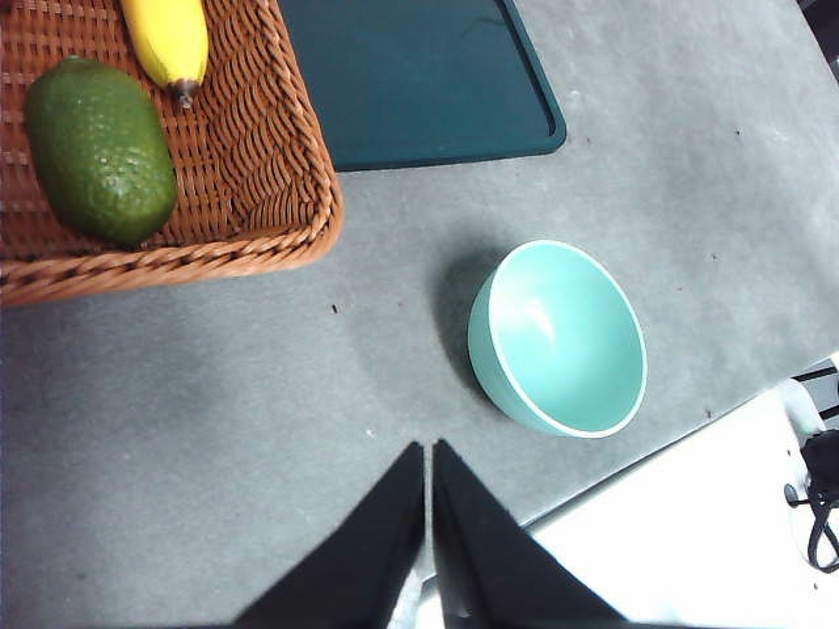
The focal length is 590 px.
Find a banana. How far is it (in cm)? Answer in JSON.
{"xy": [171, 38], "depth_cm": 28.8}
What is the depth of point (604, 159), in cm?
52.5
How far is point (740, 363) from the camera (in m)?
0.528
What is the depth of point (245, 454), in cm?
28.9
